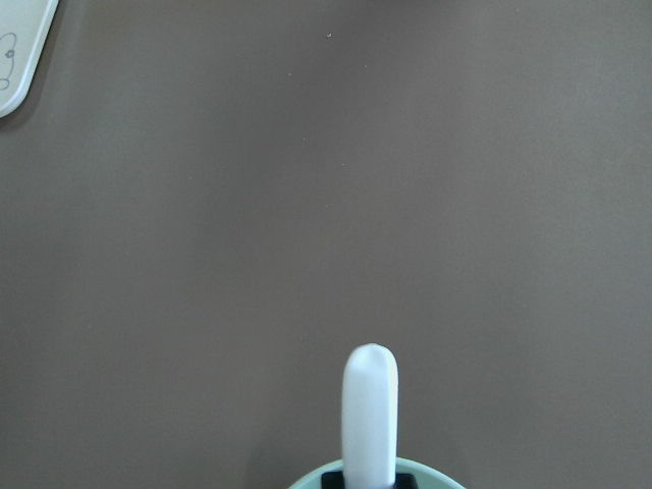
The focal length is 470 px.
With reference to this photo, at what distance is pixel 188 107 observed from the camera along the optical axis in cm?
37.7

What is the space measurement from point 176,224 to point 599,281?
28.3cm

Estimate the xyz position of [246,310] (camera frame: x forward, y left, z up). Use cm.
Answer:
(31.7, 5.5, -4.5)

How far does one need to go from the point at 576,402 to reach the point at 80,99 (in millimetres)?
433

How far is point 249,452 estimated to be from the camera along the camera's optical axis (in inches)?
11.40

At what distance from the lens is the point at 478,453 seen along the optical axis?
265 millimetres

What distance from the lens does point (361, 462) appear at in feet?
0.465

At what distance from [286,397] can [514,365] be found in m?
0.139

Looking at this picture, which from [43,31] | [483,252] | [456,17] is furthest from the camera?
[43,31]

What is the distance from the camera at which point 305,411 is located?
291 mm

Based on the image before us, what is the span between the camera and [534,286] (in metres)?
0.286

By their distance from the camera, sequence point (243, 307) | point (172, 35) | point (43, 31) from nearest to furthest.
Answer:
point (243, 307) → point (172, 35) → point (43, 31)

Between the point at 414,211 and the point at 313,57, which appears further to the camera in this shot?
the point at 313,57

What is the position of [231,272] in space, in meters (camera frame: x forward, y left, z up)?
(0.328, 0.066, -0.021)

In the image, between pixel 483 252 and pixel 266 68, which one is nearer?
pixel 483 252

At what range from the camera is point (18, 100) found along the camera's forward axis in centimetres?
41.1

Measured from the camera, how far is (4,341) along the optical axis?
346 millimetres

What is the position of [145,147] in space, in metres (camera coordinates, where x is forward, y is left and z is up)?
(0.374, 0.145, 0.076)

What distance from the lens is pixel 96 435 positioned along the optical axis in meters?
0.312

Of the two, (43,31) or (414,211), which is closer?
(414,211)

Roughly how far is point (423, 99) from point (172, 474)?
302 mm

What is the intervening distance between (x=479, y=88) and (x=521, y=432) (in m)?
0.226

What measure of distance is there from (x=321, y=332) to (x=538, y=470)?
144 mm
